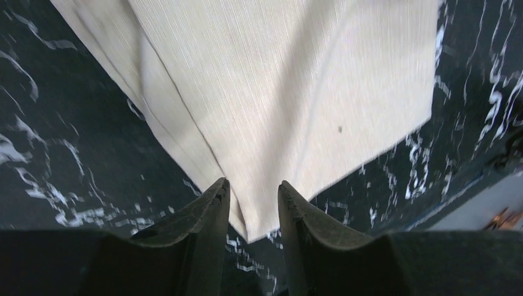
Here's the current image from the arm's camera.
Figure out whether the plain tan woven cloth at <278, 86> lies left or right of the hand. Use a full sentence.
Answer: For alignment with the plain tan woven cloth at <278, 86>, the direction of travel is right.
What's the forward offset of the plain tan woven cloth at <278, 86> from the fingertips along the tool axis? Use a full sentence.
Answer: The forward offset of the plain tan woven cloth at <278, 86> from the gripper's fingertips along the approach axis is 9.0 cm.
